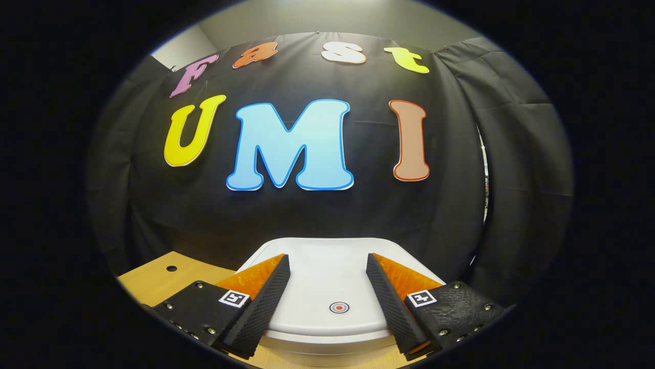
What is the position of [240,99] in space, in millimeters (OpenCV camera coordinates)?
(-302, -349, 408)

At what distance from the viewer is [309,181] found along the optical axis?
408mm

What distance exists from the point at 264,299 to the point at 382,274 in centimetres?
8.9

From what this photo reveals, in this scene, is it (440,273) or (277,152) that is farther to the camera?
(440,273)

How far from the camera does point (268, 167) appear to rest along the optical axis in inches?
15.84

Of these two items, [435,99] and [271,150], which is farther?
[435,99]

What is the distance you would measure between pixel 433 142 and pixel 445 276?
0.661 m

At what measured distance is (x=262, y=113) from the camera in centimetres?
40.4

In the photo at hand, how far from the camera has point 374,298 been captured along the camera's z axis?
10.7cm

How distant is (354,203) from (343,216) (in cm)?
5.1

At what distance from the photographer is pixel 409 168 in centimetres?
46.0

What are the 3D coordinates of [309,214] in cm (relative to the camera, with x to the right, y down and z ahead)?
(-5.3, 7.8, 43.3)

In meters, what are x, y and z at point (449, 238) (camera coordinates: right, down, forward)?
(0.482, 0.220, 0.490)

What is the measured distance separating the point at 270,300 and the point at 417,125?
0.599 metres

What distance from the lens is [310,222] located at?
437 millimetres

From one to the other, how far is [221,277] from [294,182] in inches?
18.64

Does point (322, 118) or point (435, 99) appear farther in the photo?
point (435, 99)

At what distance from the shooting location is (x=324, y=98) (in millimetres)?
423

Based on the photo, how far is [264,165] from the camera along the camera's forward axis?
404mm

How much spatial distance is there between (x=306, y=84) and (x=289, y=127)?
0.202 metres

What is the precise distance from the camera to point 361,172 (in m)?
0.431
